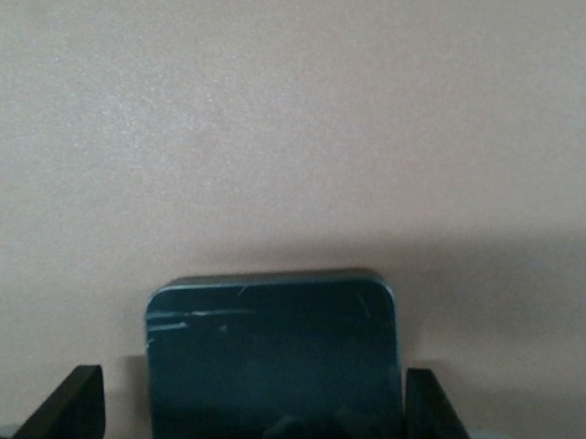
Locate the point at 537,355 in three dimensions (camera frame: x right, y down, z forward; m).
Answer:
(0.074, 0.041, 0.158)

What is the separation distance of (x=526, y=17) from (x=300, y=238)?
0.097 m

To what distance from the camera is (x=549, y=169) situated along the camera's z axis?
0.156m

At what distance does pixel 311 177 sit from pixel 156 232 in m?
0.052

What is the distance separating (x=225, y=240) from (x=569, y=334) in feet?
0.358

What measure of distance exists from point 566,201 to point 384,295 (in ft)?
0.212

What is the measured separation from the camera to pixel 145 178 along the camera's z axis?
0.532 feet

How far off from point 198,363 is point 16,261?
0.070 meters

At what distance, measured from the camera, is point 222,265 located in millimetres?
162

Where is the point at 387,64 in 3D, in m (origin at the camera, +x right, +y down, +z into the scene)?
(0.029, -0.048, 0.157)

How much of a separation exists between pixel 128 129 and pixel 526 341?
0.140 m

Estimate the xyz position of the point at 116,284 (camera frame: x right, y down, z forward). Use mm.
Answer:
(-56, 20, 164)

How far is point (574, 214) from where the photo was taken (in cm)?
15.6

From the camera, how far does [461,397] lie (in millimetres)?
159

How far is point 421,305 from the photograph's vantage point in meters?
0.159

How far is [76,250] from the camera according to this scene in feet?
0.539

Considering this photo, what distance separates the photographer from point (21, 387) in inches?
6.55

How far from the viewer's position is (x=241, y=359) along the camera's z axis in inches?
5.79
